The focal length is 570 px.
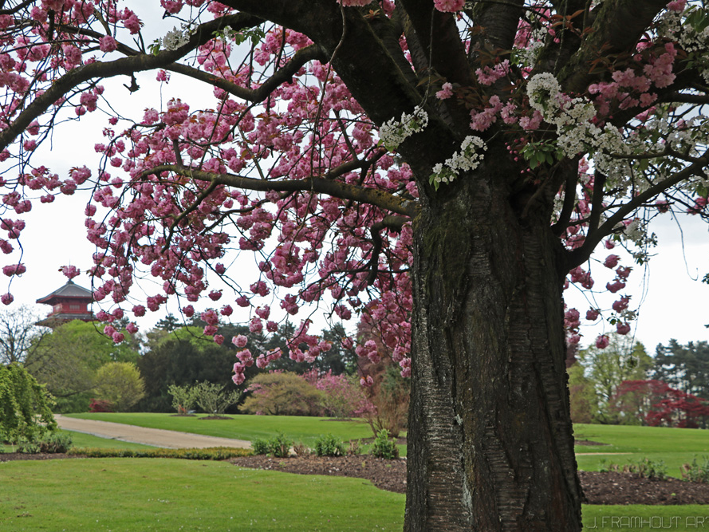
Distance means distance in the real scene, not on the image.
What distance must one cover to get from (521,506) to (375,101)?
2.41m

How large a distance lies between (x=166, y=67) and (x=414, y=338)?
311cm

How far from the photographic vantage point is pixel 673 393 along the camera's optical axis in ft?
102

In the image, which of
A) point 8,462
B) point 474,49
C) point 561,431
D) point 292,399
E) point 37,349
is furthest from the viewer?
point 292,399

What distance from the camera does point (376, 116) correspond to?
342 cm

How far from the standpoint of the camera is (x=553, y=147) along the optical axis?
8.84 feet

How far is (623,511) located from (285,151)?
6254mm

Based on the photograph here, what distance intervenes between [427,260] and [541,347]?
87cm

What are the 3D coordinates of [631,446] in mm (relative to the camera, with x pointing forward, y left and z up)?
(17080, -8369, -5449)

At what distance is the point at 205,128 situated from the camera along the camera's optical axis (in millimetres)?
6352

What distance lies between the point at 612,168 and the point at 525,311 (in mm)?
935

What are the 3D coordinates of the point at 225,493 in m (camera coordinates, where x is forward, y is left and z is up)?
(8.64, 1.96, -3.45)

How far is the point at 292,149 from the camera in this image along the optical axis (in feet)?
21.8

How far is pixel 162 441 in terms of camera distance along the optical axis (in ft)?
60.5

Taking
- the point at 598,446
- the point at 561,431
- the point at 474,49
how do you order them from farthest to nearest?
1. the point at 598,446
2. the point at 474,49
3. the point at 561,431

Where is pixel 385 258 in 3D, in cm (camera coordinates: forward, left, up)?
(800, -44, 11)

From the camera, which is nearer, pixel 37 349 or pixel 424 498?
pixel 424 498

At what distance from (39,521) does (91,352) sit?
107 ft

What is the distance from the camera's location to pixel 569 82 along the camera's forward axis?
3.32 meters

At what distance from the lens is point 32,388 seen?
1454cm

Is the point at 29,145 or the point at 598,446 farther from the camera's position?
the point at 598,446

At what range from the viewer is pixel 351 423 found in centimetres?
2544
